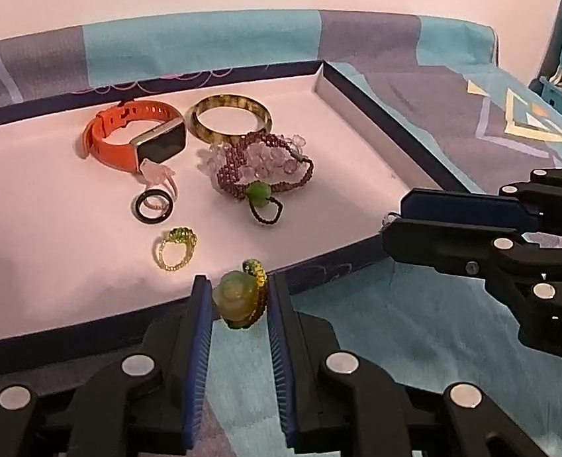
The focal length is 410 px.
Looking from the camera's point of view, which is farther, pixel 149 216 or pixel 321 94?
pixel 321 94

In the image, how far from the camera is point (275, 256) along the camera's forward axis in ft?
0.74

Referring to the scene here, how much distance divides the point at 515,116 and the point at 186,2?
390 mm

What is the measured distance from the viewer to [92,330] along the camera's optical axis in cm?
15.1

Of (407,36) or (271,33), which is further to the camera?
(407,36)

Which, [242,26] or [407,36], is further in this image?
[407,36]

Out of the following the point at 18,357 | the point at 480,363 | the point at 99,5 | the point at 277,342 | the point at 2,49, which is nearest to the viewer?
the point at 277,342

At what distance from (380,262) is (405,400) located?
16.3 centimetres

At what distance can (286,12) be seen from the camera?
1.287 feet

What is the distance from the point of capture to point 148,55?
0.34m

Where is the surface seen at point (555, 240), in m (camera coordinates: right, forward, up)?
(0.186, 0.230, -0.013)

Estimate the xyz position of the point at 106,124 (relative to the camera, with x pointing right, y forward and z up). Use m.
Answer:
(-0.123, 0.262, 0.072)

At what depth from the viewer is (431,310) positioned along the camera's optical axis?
21.9 cm

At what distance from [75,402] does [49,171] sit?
214mm

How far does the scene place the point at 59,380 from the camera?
155mm

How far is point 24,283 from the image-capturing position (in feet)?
0.59

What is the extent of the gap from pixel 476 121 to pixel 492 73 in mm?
195

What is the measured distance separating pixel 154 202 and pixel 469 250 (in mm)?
176

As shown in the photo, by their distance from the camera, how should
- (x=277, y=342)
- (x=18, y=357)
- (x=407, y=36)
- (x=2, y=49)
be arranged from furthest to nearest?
1. (x=407, y=36)
2. (x=2, y=49)
3. (x=18, y=357)
4. (x=277, y=342)

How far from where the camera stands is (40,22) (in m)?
0.28

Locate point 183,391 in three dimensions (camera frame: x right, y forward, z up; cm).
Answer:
(-1.9, 7.7, -3.4)

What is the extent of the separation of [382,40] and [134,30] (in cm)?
30.7

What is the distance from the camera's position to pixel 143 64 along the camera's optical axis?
0.34m
